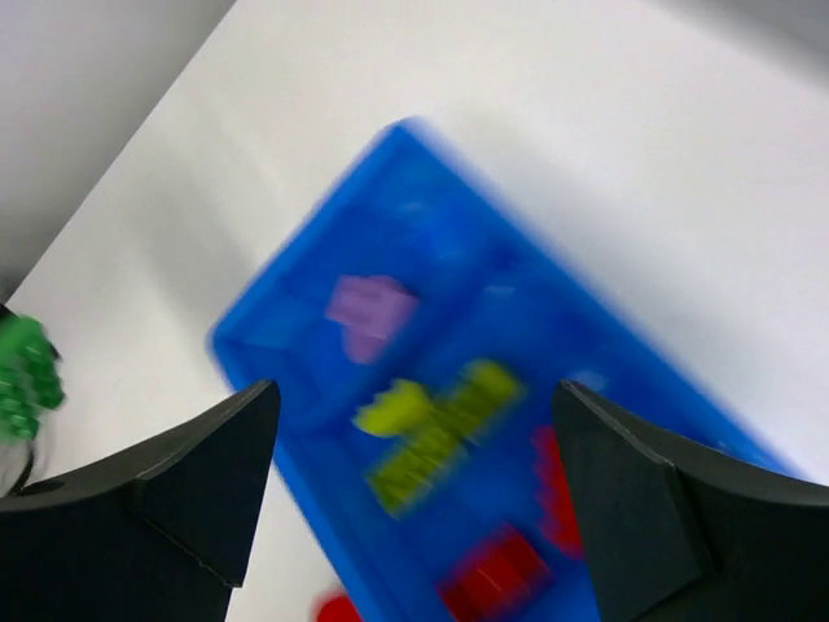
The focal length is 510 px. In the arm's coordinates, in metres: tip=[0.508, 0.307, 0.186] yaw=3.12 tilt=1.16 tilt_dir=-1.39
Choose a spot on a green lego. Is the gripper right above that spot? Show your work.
Green lego: at (30, 382)
Going straight down, the gripper lands at: (544, 423)
Offset right in the picture ≈ -0.176 m
Offset up in the picture ≈ 0.012 m
Picture right, in the arm's axes = (cos(yaw), sin(yaw)) = (cos(3.12), sin(3.12)) = (-1.000, 0.022)
Picture up, in the arm's axes = (-sin(yaw), cos(yaw)) = (-0.022, -1.000)
Move = offset right × picture right + offset up × picture up = -0.176 × (-1.000, 0.022) + 0.012 × (-0.022, -1.000) = (0.176, -0.016) m
Goal = tip + move = (0.508, 0.307) + (0.176, -0.016) = (0.684, 0.291) m
Distance to move = √(0.176² + (-0.016)²) = 0.177 m
Lined up (within 0.02 m)? 0.177 ≥ 0.02, so no
